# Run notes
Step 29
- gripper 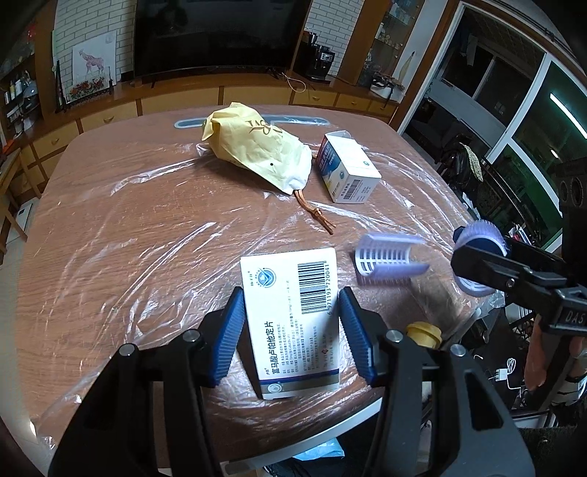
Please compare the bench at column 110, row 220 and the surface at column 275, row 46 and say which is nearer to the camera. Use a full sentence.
Between the bench at column 110, row 220 and the surface at column 275, row 46, the lens is nearest to the bench at column 110, row 220.
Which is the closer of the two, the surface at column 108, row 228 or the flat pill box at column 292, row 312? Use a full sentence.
Comparing the surface at column 108, row 228 and the flat pill box at column 292, row 312, the smaller distance from the camera belongs to the flat pill box at column 292, row 312.
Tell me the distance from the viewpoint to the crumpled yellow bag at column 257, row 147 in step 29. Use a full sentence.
Seen from the camera, the crumpled yellow bag at column 257, row 147 in step 29 lies at a depth of 20cm.
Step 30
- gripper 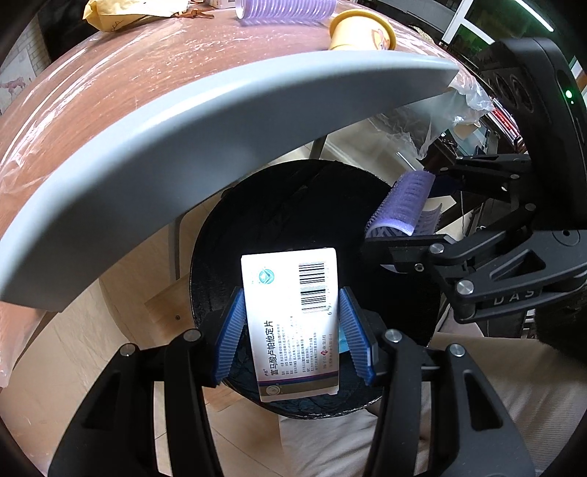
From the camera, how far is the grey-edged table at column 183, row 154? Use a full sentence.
In this image, the depth of the grey-edged table at column 183, row 154 is roughly 5cm.
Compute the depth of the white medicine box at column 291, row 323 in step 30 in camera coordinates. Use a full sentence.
The estimated depth of the white medicine box at column 291, row 323 in step 30 from the camera is 10cm.
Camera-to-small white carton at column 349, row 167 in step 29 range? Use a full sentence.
The small white carton at column 349, row 167 in step 29 is at a depth of 22cm.
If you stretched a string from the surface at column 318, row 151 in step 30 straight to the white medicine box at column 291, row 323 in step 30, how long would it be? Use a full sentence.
In the real scene, the surface at column 318, row 151 in step 30 and the white medicine box at column 291, row 323 in step 30 are separated by 98cm, point to point.
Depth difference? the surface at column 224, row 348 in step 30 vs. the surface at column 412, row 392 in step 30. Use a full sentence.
Relative to the camera, the surface at column 224, row 348 in step 30 is deeper than the surface at column 412, row 392 in step 30 by 3cm.
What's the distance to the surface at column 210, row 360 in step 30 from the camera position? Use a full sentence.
Judging by eye, the surface at column 210, row 360 in step 30 is 6cm from the camera.
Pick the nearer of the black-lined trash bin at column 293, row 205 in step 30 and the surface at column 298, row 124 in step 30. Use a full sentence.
Comparing how far the black-lined trash bin at column 293, row 205 in step 30 and the surface at column 298, row 124 in step 30 are from the camera, the nearer is the surface at column 298, row 124 in step 30.
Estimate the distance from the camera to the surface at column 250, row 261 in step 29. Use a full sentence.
The camera is separated from the surface at column 250, row 261 in step 29 by 10cm.
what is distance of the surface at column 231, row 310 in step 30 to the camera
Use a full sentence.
Relative to the camera, the surface at column 231, row 310 in step 30 sits at a depth of 9cm.
